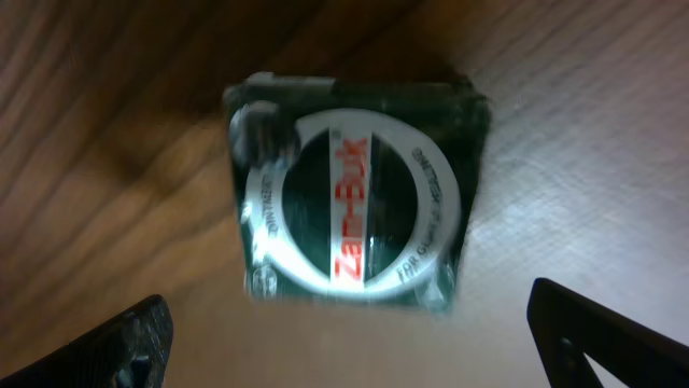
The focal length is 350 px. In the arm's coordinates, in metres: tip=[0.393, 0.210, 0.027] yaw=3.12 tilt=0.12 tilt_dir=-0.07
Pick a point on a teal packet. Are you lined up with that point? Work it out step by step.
Teal packet: at (357, 152)
Going straight down, the gripper lands at: (345, 293)
Offset right in the picture ≈ 0.003 m
Offset up in the picture ≈ 0.045 m
Picture right, in the arm's axes = (cos(yaw), sin(yaw)) = (cos(3.12), sin(3.12)) = (-1.000, 0.022)
Picture up, in the arm's axes = (-sin(yaw), cos(yaw)) = (-0.022, -1.000)
Move = offset right * picture right + offset up * picture up = 0.003 * (-1.000, 0.022) + 0.045 * (-0.022, -1.000) = (-0.004, -0.045) m
Goal = tip + move = (0.393, 0.210) + (-0.004, -0.045) = (0.389, 0.165) m
Length of the move = sqrt((-0.004)^2 + (-0.045)^2) = 0.045 m
Lined up (within 0.02 m)? 0.045 >= 0.02, so no
